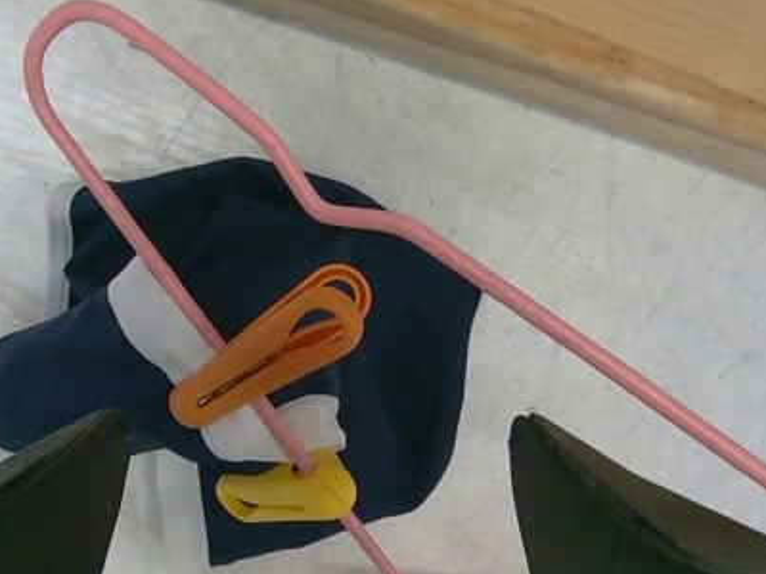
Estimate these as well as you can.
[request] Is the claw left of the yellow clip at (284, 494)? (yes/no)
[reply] No
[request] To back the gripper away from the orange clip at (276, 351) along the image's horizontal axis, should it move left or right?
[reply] Right
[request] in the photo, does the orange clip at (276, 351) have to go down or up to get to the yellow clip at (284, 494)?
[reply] Down
